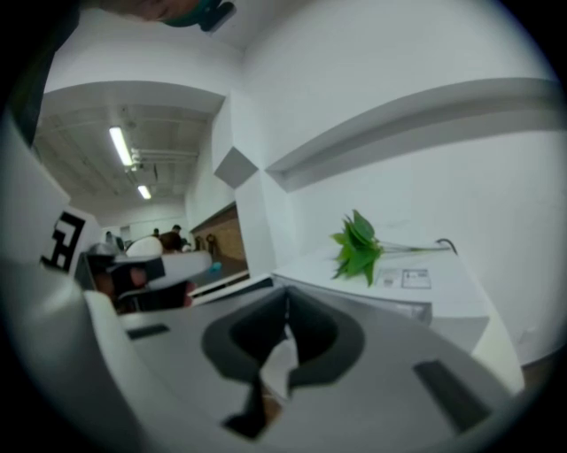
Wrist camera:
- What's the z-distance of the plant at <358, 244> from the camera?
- Approximately 24.8 cm.
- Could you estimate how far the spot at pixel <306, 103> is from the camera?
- Approximately 47.6 cm.
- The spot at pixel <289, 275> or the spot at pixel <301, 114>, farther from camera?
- The spot at pixel <301, 114>.
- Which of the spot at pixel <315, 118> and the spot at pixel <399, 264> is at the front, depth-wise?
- The spot at pixel <399, 264>.
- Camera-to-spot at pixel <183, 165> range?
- Approximately 266.3 cm.
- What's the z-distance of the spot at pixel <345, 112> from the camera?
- Approximately 38.2 cm.
